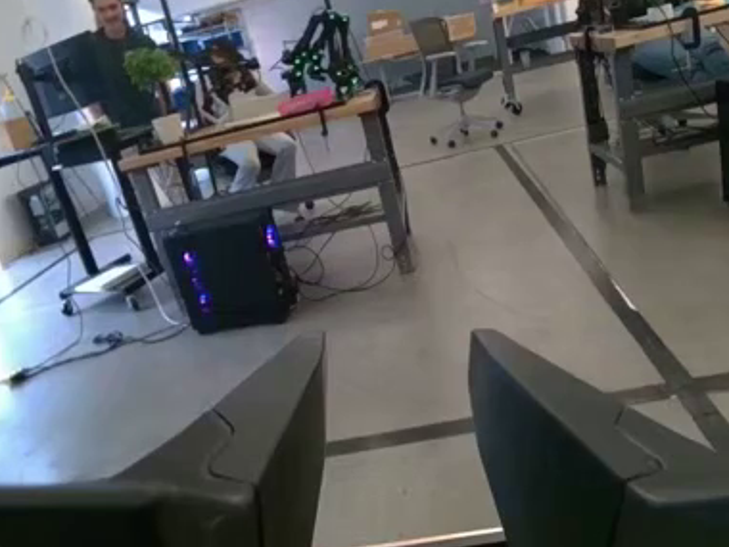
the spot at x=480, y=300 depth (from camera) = 2.40 m.
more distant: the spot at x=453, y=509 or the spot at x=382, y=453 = The spot at x=382, y=453.
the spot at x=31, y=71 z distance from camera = 3.16 m.
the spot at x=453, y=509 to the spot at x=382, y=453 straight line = 0.29 m.
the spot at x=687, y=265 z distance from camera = 2.23 m.
